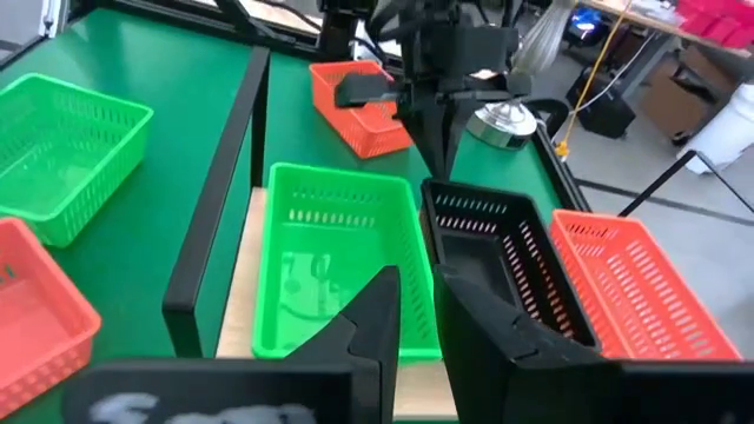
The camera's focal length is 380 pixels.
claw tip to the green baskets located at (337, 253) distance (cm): 22
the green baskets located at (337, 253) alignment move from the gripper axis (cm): left: 5 and down: 9
